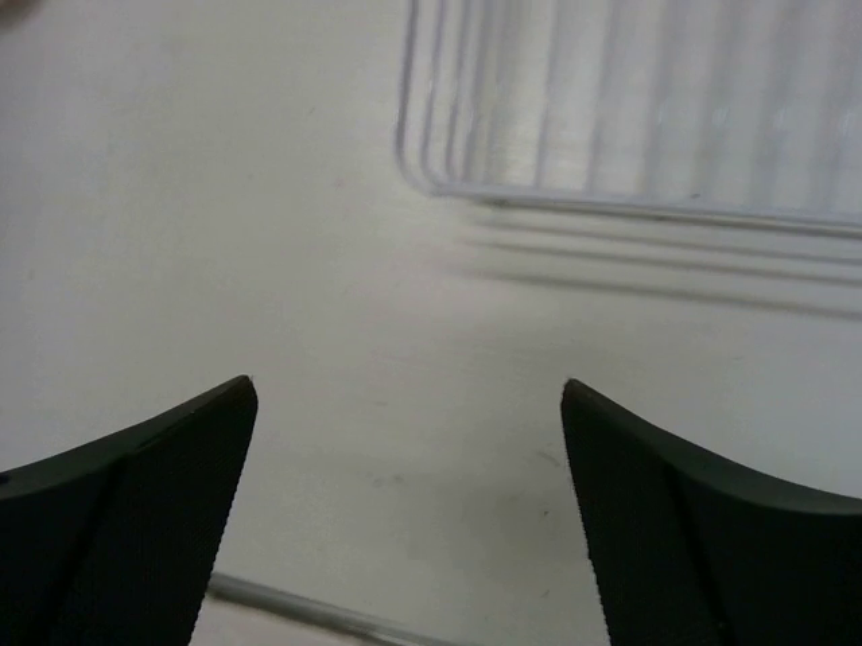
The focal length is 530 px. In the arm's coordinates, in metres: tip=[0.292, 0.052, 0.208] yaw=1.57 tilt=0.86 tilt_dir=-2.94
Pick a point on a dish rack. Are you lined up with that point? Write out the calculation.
Dish rack: at (671, 111)
Where the gripper would land if lowered vertically: (489, 341)
Offset right in the image ≈ 0.105 m
Offset up in the image ≈ 0.137 m
Image right, in the arm's axes = (cos(yaw), sin(yaw)) = (cos(1.57), sin(1.57)) = (0.001, 1.000)
Image up, in the arm's axes = (-sin(yaw), cos(yaw)) = (-1.000, 0.001)
Move = offset right × image right + offset up × image up = 0.105 × (0.001, 1.000) + 0.137 × (-1.000, 0.001) = (-0.137, 0.105) m
Goal = tip + move = (0.292, 0.052) + (-0.137, 0.105) = (0.155, 0.157) m
Distance to move = √((-0.137)² + 0.105²) = 0.173 m
Lined up (within 0.02 m)? 0.173 ≥ 0.02, so no
